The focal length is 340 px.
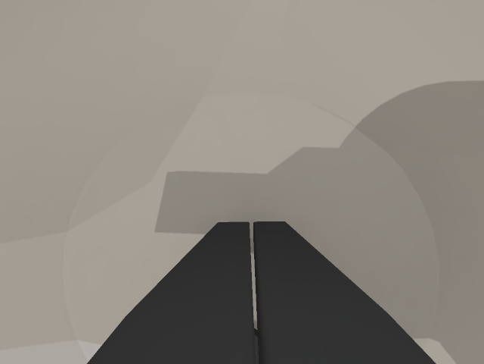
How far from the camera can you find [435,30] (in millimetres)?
72

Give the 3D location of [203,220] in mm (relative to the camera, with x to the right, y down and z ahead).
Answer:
(-10, 10, 92)

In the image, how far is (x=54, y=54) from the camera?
0.079 metres

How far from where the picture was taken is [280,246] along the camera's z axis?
0.251ft

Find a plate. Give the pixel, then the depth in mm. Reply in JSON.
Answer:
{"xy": [238, 143], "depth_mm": 89}

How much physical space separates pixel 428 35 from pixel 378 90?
1.5cm

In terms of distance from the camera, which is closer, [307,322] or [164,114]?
[307,322]

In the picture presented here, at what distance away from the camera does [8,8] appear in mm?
73

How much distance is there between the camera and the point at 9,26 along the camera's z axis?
0.075 metres

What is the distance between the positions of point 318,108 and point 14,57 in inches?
2.82

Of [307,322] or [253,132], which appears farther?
[253,132]

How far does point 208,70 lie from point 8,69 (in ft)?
0.149

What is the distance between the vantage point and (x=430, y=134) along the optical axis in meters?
0.081

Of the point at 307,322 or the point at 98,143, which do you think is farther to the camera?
the point at 98,143

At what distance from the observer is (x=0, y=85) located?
3.11 inches

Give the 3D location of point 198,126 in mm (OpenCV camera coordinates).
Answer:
(-11, -14, 89)

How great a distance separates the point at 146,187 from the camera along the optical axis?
0.092 metres
